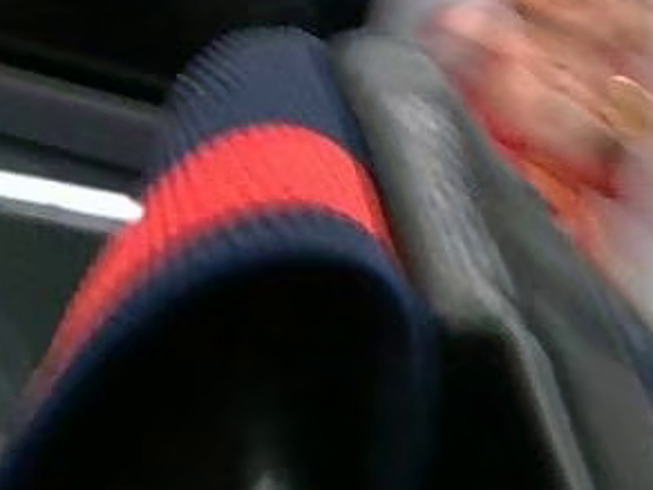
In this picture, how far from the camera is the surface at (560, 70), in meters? 1.087
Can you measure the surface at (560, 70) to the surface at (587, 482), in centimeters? 106.9
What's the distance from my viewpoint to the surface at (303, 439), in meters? 0.077
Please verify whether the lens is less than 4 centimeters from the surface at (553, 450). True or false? false
